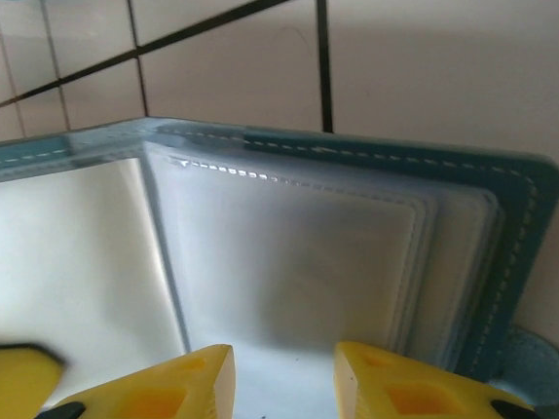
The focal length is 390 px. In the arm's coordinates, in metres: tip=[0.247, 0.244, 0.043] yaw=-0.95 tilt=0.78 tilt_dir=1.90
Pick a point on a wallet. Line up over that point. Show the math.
Wallet: at (350, 258)
Where the gripper would land: (324, 337)
Gap right in the picture: about 0.007 m
Gap up in the picture: about 0.023 m
Picture right, in the arm's axes = (cos(yaw), sin(yaw)) = (cos(-0.95), sin(-0.95)) = (0.582, -0.813)
Picture up, in the arm's axes = (-sin(yaw), cos(yaw)) = (0.813, 0.582)
Move = gap right * picture right + gap up * picture up = 0.007 * (0.582, -0.813) + 0.023 * (0.813, 0.582) = (0.023, 0.008) m
Target = tip + move = (0.247, 0.244) + (0.023, 0.008) = (0.270, 0.252) m
Length of the move = sqrt(0.023^2 + 0.008^2) = 0.024 m
Lined up already (within 0.02 m)? 0.024 >= 0.02, so no
